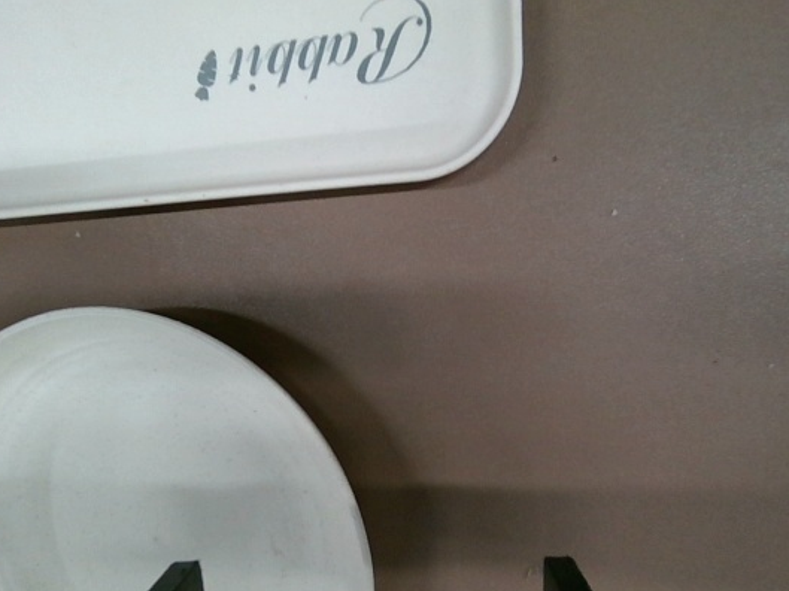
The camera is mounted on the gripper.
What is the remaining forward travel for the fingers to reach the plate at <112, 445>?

3 in

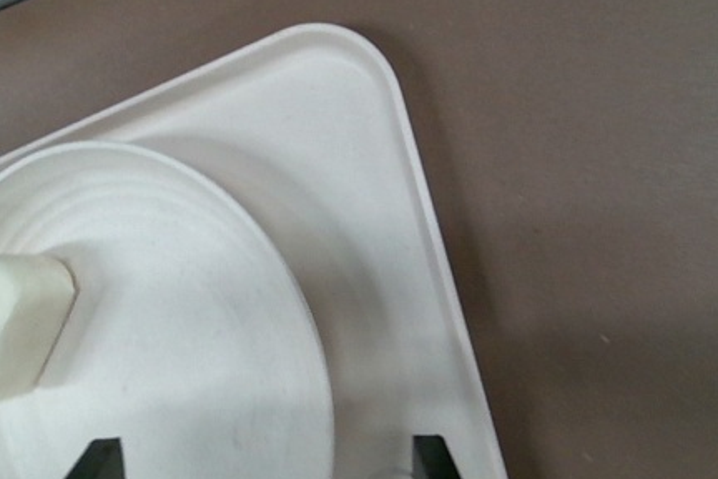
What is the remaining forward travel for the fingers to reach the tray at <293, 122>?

3 in

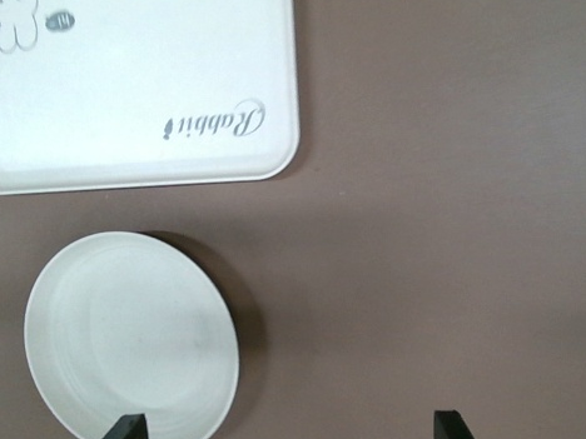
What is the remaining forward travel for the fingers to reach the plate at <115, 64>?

10 in

